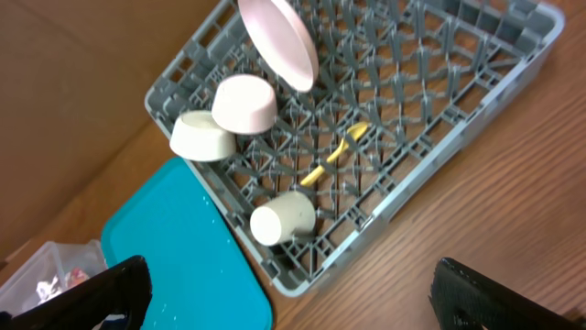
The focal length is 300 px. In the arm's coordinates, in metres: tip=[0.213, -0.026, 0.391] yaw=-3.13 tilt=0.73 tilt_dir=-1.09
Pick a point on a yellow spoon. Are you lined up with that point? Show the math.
Yellow spoon: at (359, 128)
Going straight down, the gripper lands at: (388, 237)
Offset right in the image ≈ -0.034 m
Offset up in the image ≈ 0.173 m
Image right, in the arm's axes = (cos(yaw), sin(yaw)) = (cos(-3.13), sin(-3.13)) = (-1.000, -0.012)
Image up, in the arm's axes = (-sin(yaw), cos(yaw)) = (0.012, -1.000)
Move = offset right · image right + offset up · image up = -0.034 · (-1.000, -0.012) + 0.173 · (0.012, -1.000) = (0.036, -0.173) m
New position = tip + move = (0.213, -0.026) + (0.036, -0.173) = (0.249, -0.199) m
Distance to move = √(0.036² + (-0.173)²) = 0.177 m
Lined up (within 0.02 m)? 0.177 ≥ 0.02, so no
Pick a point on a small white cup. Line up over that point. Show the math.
Small white cup: at (281, 219)
Going straight down, the gripper lands at: (388, 237)
Offset right in the image ≈ -0.137 m
Offset up in the image ≈ 0.026 m
Image right, in the arm's axes = (cos(yaw), sin(yaw)) = (cos(-3.13), sin(-3.13)) = (-1.000, -0.012)
Image up, in the arm's axes = (-sin(yaw), cos(yaw)) = (0.012, -1.000)
Move = offset right · image right + offset up · image up = -0.137 · (-1.000, -0.012) + 0.026 · (0.012, -1.000) = (0.137, -0.024) m
New position = tip + move = (0.213, -0.026) + (0.137, -0.024) = (0.350, -0.050) m
Distance to move = √(0.137² + (-0.024)²) = 0.139 m
Lined up to begin with (within 0.02 m)? 0.139 ≥ 0.02, so no
